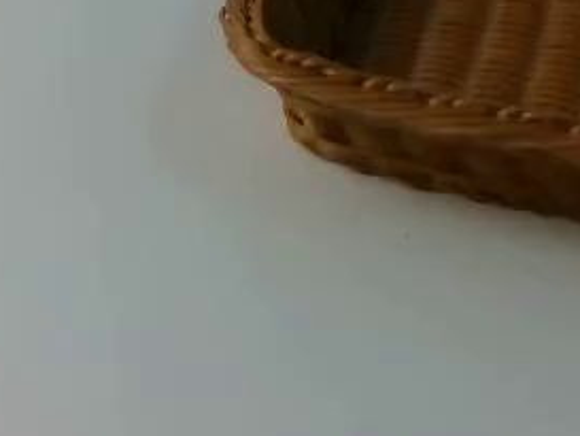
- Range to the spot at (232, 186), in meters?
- 0.537m
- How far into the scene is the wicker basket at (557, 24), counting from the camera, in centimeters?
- 59.7cm
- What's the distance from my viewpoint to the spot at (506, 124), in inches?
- 18.7in
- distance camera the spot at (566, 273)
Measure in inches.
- 20.1in
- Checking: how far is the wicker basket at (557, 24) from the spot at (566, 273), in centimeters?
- 13.8cm
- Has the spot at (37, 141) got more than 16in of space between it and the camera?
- yes
